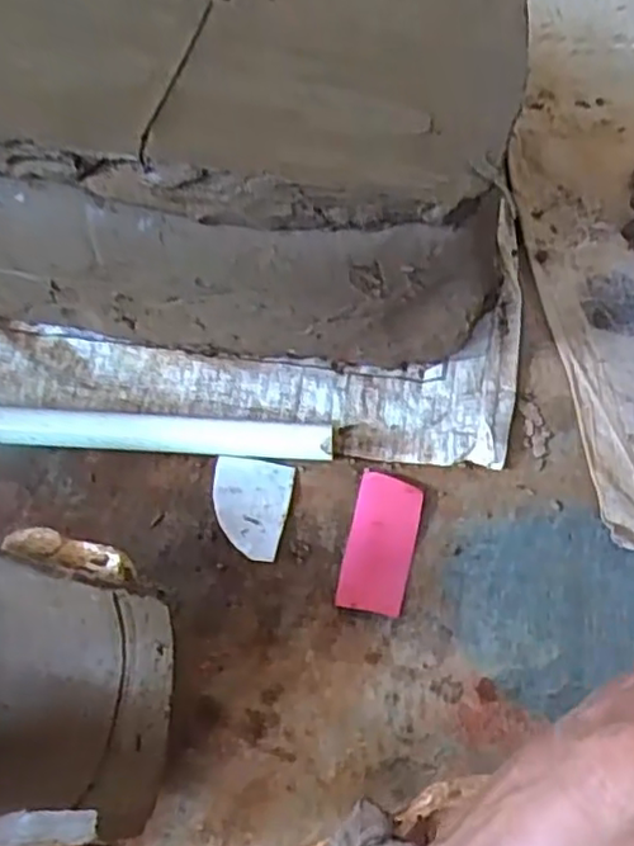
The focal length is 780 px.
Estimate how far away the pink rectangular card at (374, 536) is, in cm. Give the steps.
Opposite edges: (395, 476), (365, 613)
True size ~ 9.5 cm
Size in the image = sqrt((395 - 365)**2 + (613 - 476)**2) = 140 px
Depth = focal length * true size / size in the image = 780 * 9.5 / 140 = 52.9 cm
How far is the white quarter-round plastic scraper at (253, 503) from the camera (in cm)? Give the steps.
Opposite edges: (253, 459), (253, 562)
True size ~ 7.1 cm
Size in the image = 562 - 459 = 103 px
Depth = focal length * true size / size in the image = 780 * 7.1 / 103 = 53.8 cm
